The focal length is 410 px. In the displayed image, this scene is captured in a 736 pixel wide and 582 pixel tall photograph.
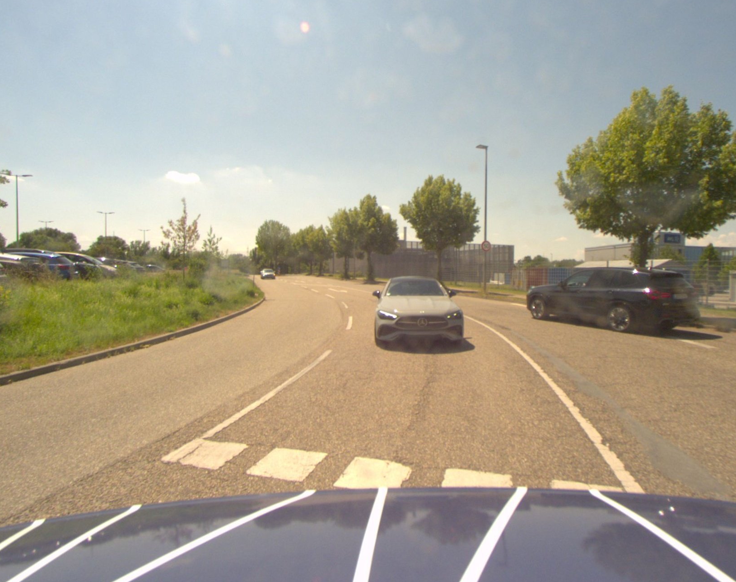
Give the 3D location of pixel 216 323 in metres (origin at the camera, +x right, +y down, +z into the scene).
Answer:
(-4.53, 0.97, 12.55)

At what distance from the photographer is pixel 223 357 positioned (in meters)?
8.40

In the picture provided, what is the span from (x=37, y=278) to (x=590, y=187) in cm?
1968

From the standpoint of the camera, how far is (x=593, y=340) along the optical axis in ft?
31.8

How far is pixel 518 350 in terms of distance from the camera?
8.66 metres

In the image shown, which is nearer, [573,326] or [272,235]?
[573,326]

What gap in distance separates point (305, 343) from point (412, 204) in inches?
779

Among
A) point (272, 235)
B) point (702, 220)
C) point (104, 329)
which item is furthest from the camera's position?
point (272, 235)

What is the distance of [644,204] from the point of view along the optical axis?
12741 mm

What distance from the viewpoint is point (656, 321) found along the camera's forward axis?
30.7 feet

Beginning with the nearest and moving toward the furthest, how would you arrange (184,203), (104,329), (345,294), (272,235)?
(104,329)
(184,203)
(345,294)
(272,235)

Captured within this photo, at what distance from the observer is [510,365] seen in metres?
7.33

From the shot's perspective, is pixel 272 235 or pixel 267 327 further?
pixel 272 235

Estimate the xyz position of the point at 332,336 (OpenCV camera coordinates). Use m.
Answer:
(-0.92, 1.19, 10.85)

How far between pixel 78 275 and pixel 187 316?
8.73m

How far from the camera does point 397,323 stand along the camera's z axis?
8.66 meters

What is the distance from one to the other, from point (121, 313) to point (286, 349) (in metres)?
4.99

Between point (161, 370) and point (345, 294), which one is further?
point (345, 294)

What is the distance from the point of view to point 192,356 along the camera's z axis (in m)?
8.52

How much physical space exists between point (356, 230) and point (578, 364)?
35.2 m

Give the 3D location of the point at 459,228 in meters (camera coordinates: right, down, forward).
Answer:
(5.97, -4.07, 26.37)

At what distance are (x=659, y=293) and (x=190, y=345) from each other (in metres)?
10.9

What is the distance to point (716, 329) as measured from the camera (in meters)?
8.80
